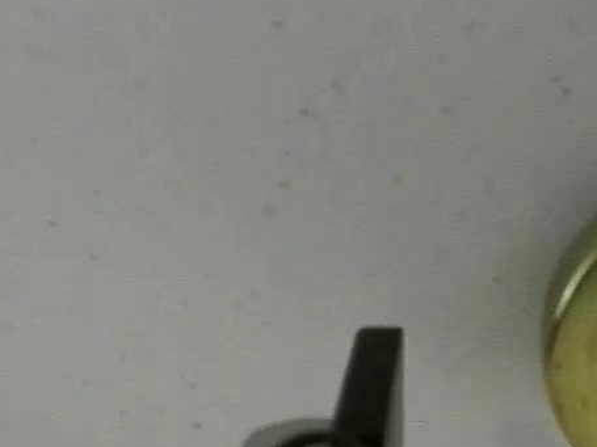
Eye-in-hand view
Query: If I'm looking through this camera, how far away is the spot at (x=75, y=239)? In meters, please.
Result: 0.179
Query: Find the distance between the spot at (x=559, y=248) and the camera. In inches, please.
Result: 6.3
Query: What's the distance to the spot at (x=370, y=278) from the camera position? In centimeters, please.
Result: 17.0
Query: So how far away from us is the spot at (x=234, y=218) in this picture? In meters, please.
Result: 0.170
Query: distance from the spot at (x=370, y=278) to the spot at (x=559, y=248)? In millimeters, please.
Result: 34
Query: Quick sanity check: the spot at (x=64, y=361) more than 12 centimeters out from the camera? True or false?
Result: true
